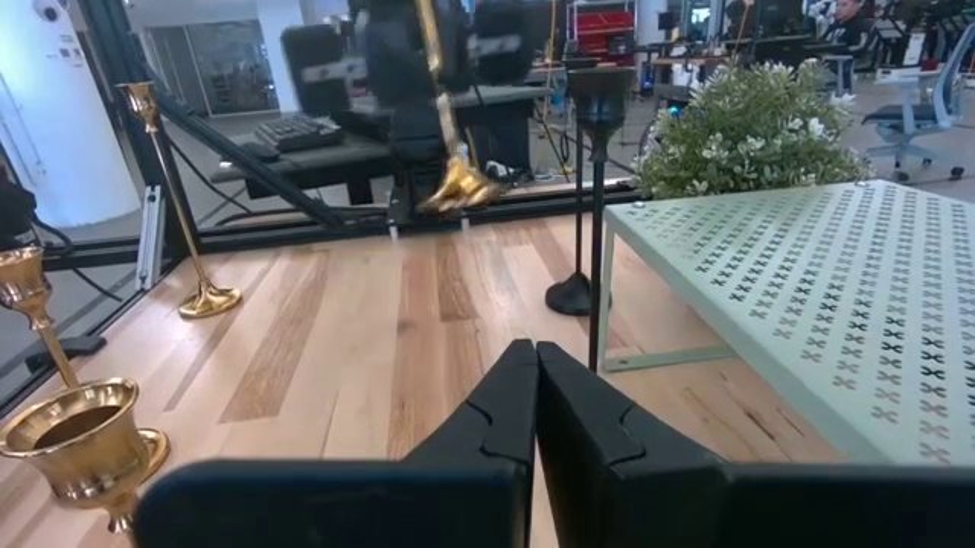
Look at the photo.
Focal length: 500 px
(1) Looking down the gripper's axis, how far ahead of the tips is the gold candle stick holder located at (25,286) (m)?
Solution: Something like 0.161 meters.
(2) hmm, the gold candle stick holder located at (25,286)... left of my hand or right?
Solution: Left!
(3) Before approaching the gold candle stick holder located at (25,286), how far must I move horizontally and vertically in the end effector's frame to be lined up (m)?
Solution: Go 0.270 meters left and 0.047 meters down.
